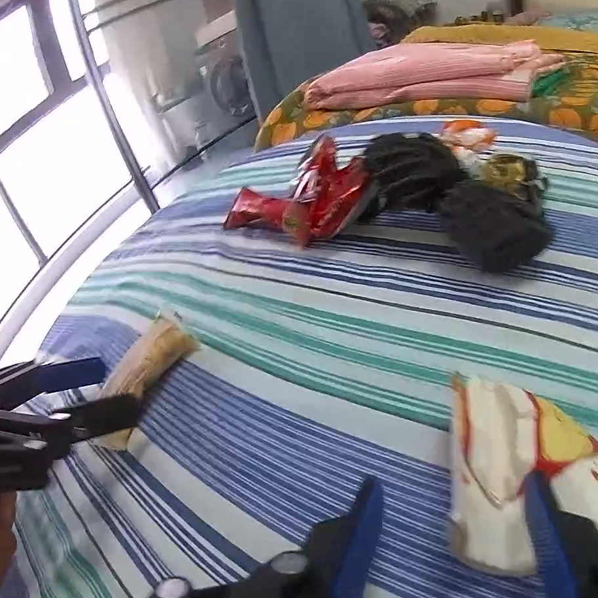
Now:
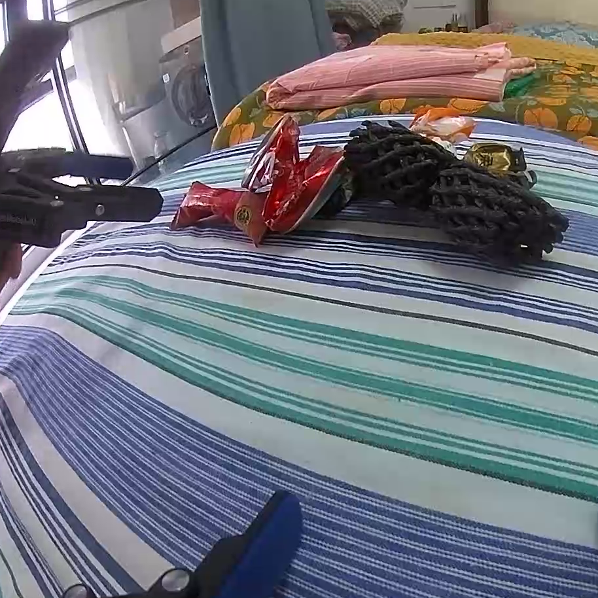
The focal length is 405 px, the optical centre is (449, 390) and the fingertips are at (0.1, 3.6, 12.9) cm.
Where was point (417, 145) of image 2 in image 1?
[435, 164]
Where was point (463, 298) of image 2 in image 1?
[473, 297]
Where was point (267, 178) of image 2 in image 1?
[310, 193]
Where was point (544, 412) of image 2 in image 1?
[536, 394]
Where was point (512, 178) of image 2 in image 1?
[522, 188]
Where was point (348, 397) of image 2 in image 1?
[381, 379]
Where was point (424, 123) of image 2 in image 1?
[450, 134]
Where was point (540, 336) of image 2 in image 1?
[535, 331]
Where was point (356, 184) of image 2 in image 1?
[388, 194]
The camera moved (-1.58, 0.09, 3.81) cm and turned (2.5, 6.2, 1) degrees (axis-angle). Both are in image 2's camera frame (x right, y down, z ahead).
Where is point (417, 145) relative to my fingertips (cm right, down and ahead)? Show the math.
Same point in image 1: (435, 164)
Lens distortion: too large to triangulate
Depth ≈ 18.4 cm
Right of the camera ≈ -1.7 cm
Down from the camera ≈ -12.9 cm
Offset = (right, down, depth) - fingertips = (-1.7, -12.9, 18.4) - (0.1, 3.6, 12.9) = (-1.8, -16.5, 5.5) cm
Between the fingers? no
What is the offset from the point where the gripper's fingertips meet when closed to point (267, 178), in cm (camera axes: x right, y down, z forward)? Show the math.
Same point in image 1: (310, 193)
Lens distortion: too large to triangulate
Depth ≈ 18.2 cm
Right of the camera ≈ -9.9 cm
Down from the camera ≈ -11.6 cm
Offset = (right, down, depth) - fingertips = (-9.9, -11.6, 18.2) - (0.1, 3.6, 12.9) = (-10.0, -15.2, 5.3) cm
Between the fingers? no
